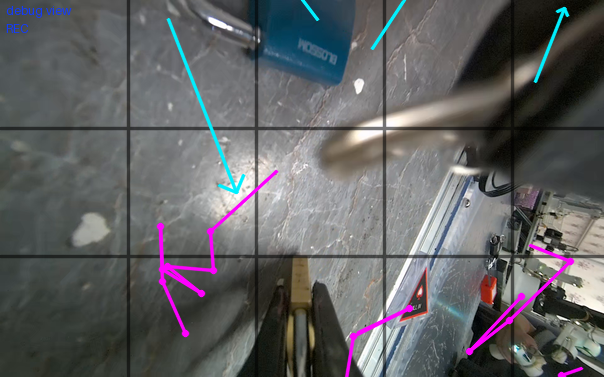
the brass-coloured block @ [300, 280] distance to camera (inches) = 3.4
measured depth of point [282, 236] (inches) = 3.7
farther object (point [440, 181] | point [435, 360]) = point [435, 360]
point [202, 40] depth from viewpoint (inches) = 2.4
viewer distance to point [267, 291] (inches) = 3.7
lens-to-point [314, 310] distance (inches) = 2.9
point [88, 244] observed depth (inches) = 2.1
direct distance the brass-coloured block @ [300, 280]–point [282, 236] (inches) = 0.7
